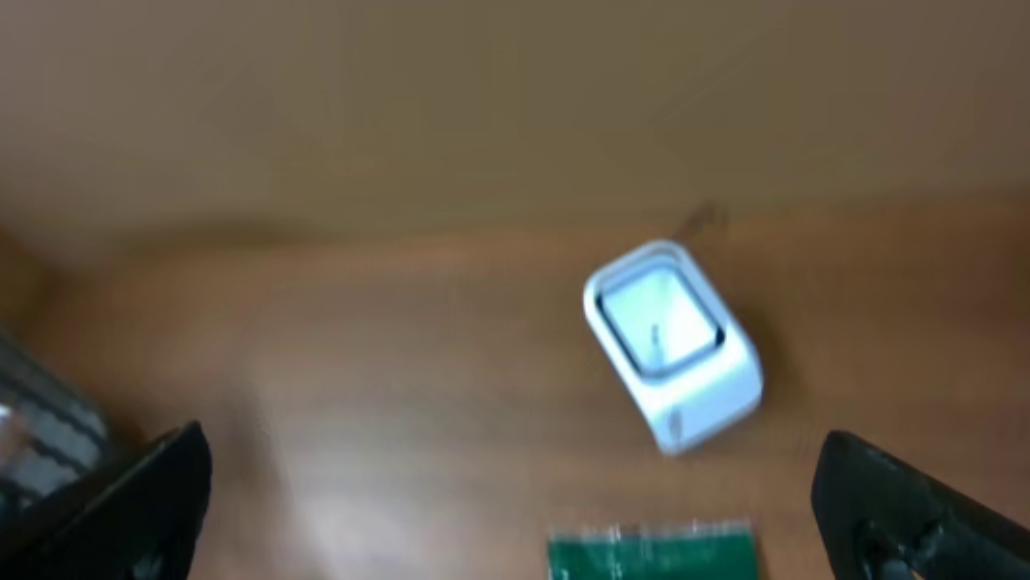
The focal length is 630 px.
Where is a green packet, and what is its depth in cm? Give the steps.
Pixel: (700, 551)
Endpoints: (547, 550), (754, 550)
Span in the image = 754 - 547 = 207 px
Physical span: about 14.0 cm
Distance from the camera = focal length * physical span / span in the image = 630 * 14.0 / 207 = 42.6 cm
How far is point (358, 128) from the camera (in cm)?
58.4
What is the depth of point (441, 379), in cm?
57.2
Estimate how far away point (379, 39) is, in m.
0.50
